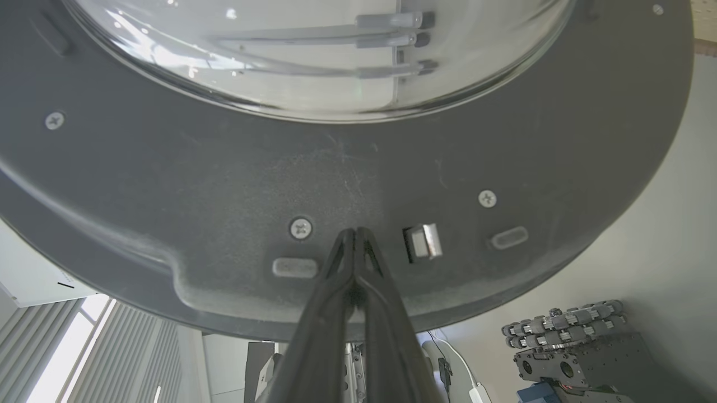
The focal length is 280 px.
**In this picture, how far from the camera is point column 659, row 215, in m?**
0.387

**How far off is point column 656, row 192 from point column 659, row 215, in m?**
0.034

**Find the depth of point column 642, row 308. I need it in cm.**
41.2

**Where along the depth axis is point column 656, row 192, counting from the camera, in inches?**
15.3

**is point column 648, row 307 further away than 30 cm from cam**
yes

